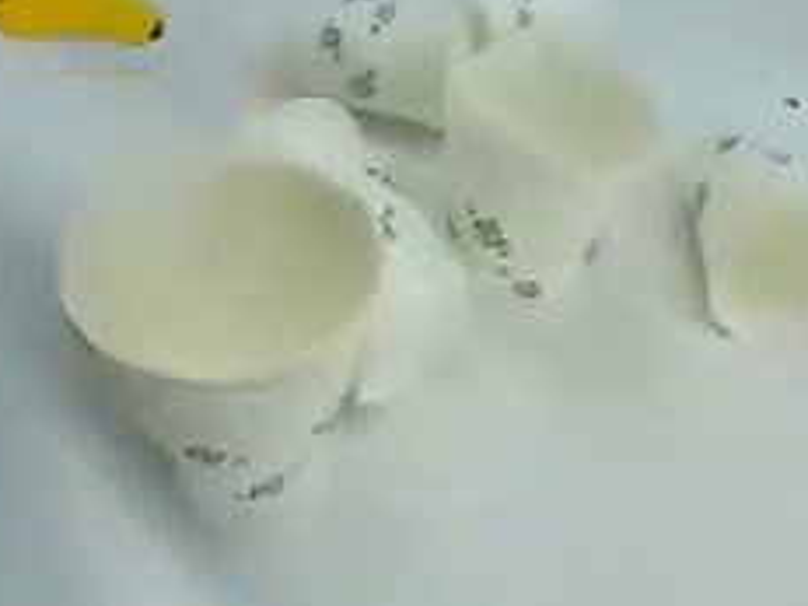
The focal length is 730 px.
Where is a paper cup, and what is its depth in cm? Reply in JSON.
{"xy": [554, 124], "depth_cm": 22.9}
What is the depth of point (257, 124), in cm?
24.0
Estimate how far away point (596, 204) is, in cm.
23.0
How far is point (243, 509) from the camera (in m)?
0.212
